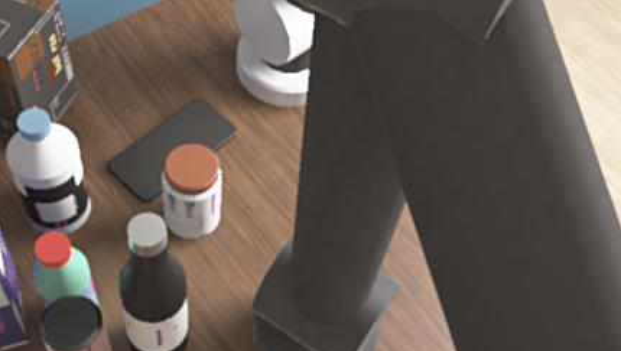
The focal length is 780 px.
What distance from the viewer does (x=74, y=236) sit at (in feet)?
2.757

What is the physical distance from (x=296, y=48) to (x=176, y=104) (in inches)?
6.99

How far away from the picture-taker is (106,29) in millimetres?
1010

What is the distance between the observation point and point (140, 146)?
2.972 ft

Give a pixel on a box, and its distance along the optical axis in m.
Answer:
[20, 58], 0.783 m

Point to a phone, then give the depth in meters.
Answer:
(171, 133), 0.922 meters

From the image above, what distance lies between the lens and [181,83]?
3.204 feet

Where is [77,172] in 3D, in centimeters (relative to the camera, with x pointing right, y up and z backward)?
(-23.9, 0.3, -78.0)

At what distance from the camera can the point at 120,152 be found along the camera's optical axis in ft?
2.950

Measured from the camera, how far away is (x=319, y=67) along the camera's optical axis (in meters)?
0.373

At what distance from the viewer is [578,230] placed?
275 millimetres

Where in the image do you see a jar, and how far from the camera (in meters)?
[191, 191], 0.773 meters

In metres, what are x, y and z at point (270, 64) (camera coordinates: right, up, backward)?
(-0.050, 0.137, -0.956)

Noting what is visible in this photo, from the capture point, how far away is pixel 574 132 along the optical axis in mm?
283
